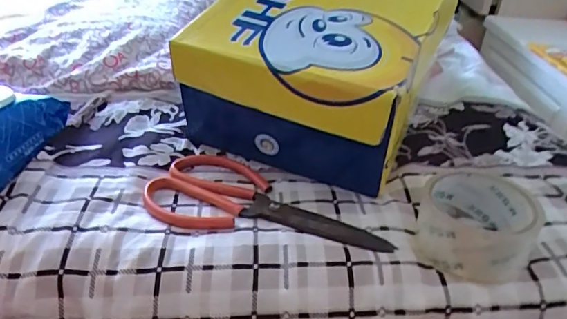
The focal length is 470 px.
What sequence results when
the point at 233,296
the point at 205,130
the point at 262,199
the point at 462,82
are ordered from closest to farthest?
the point at 233,296 < the point at 262,199 < the point at 205,130 < the point at 462,82

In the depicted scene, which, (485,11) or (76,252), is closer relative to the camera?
(76,252)

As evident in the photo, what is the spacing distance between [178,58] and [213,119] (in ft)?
0.256

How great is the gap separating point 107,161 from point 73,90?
177 millimetres

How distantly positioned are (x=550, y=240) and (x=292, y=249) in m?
0.223

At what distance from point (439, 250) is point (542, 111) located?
2.280 ft

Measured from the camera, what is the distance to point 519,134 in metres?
0.546

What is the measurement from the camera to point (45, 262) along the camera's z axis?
36.1cm

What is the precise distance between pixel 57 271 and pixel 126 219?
0.217 ft

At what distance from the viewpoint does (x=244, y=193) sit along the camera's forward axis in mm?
443

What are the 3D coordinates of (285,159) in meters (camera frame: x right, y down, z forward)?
(0.002, 0.000, 0.483)

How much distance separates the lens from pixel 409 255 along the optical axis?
1.265ft

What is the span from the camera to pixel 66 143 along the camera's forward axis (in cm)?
48.8

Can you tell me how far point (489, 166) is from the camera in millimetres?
498

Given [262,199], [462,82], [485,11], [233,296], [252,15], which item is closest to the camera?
[233,296]

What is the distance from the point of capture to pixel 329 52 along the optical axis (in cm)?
44.1

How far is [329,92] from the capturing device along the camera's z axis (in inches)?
15.78

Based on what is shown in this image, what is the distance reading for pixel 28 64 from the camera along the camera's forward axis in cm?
61.7

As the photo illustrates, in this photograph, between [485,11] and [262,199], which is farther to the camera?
[485,11]

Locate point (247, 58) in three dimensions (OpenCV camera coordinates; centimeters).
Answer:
(-3.2, -9.2, 42.9)

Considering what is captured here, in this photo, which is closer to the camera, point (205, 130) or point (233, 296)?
point (233, 296)

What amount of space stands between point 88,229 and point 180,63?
0.189 metres

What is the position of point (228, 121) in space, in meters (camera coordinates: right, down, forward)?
(-0.058, -0.040, 0.500)
